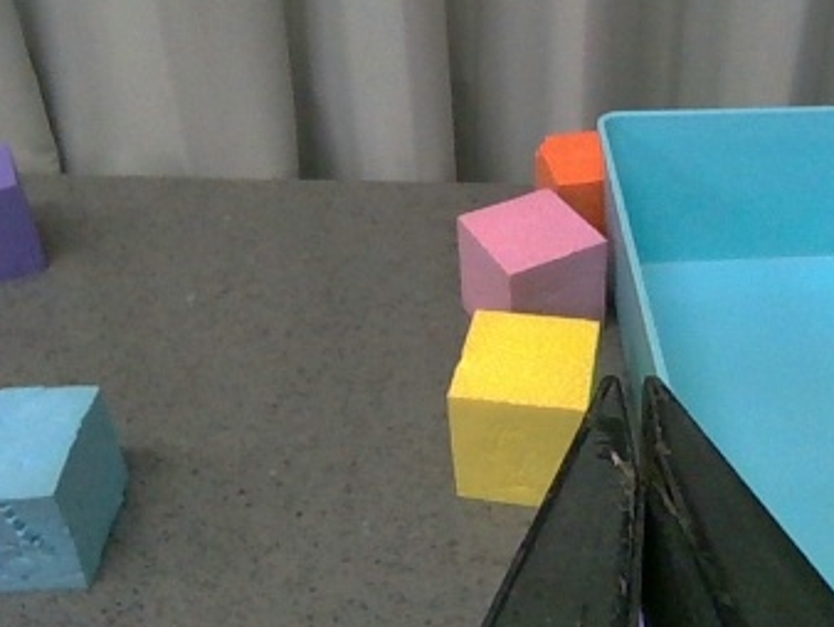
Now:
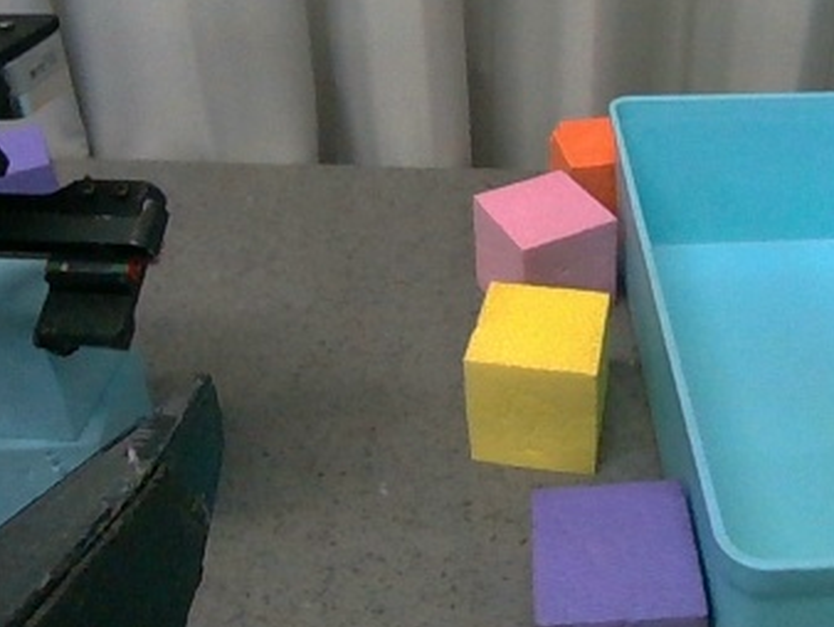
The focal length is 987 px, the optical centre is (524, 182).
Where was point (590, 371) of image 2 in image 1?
[580, 406]
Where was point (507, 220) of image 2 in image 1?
[492, 243]
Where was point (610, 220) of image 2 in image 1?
[599, 241]
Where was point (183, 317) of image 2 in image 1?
[157, 343]
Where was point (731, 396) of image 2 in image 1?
[726, 424]
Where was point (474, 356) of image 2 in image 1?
[459, 392]
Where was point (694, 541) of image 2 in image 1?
hidden
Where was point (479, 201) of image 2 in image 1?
[464, 221]
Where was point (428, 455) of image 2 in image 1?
[411, 491]
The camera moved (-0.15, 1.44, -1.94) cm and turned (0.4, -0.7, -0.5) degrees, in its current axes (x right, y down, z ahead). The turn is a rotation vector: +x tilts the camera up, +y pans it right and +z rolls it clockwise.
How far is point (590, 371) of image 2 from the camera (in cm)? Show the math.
In image 1: (580, 406)
Lens distortion: small
Corrected for the turn = (580, 406) rotated by (-0.4, 0.7, 0.5) degrees = (590, 414)
Disparity in y = 414 - 371 = 43 px
Pixels from centre = 414 - 182 = 232 px
Depth = (focal length * move down - pixels from centre * move ahead) / disparity = (987 * 1.44 - 232 * (-1.94)) / 43 = (1421.28 - (-450.08)) / 43 = 1871.36 / 43 = 43.5 cm
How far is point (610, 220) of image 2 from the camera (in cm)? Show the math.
In image 1: (599, 241)
Lens distortion: small
Corrected for the turn = (599, 241) rotated by (-0.4, 0.7, 0.5) degrees = (611, 249)
Disparity in y = 249 - 220 = 29 px
Pixels from centre = 249 - 182 = 67 px
Depth = (focal length * move down - pixels from centre * move ahead) / disparity = (987 * 1.44 - 67 * (-1.94)) / 29 = (1421.28 - (-129.98)) / 29 = 1551.26 / 29 = 53.5 cm
